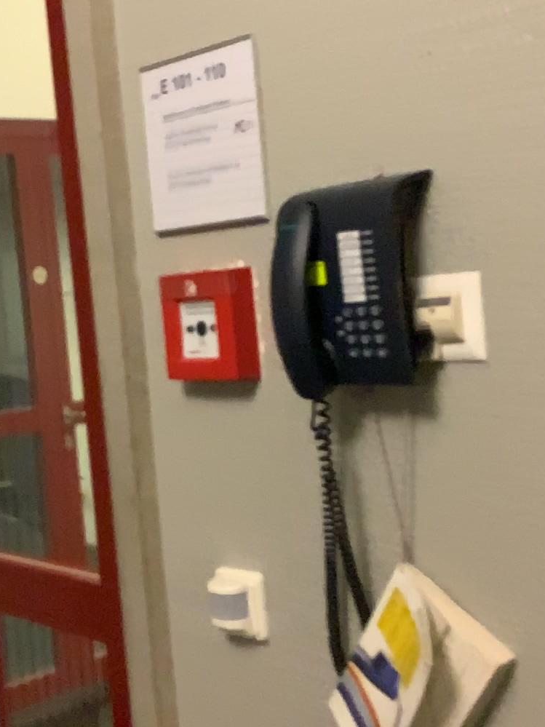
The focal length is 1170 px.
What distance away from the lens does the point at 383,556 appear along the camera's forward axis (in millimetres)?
1267

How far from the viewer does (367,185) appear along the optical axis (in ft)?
3.87

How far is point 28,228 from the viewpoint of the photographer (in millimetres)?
3774

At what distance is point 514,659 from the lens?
1168 millimetres

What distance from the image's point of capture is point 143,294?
59.5 inches

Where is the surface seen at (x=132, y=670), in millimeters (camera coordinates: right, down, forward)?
(-205, 450, 1733)

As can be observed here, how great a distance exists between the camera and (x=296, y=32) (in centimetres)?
129

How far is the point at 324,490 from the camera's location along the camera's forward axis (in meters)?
1.32

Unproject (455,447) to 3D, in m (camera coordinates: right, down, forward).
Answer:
(0.18, 0.08, 1.19)

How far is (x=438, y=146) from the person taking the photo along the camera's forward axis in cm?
116

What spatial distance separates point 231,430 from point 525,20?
617 millimetres

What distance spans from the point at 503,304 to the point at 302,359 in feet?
0.74

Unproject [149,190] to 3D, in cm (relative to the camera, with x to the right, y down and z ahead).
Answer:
(-16, -22, 148)

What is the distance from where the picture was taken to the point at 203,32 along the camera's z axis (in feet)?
4.59
